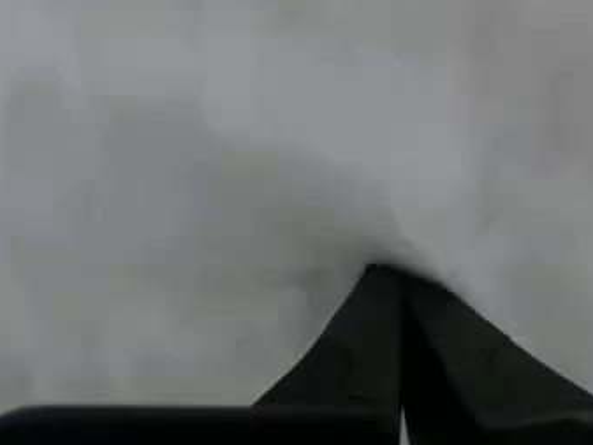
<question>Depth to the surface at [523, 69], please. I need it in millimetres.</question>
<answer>Around 106 millimetres</answer>
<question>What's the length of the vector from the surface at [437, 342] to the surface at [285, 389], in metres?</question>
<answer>Around 0.022 metres</answer>
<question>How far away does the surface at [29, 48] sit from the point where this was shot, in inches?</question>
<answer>Around 4.5 inches</answer>
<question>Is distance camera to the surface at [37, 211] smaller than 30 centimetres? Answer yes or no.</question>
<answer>Yes</answer>
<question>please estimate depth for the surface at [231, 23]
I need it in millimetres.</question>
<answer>Around 109 millimetres</answer>
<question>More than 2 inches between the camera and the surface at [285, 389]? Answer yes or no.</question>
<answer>Yes</answer>
